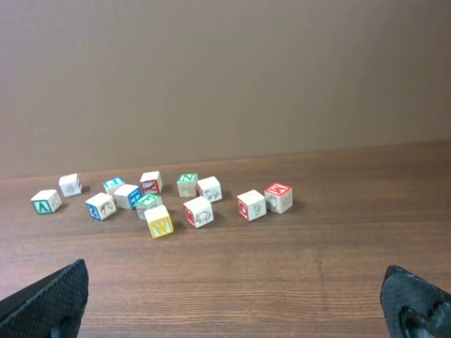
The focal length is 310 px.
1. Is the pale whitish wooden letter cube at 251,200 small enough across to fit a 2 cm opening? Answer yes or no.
No
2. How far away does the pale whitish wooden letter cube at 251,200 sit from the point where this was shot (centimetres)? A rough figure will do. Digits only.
43
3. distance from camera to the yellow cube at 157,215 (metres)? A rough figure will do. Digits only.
0.42
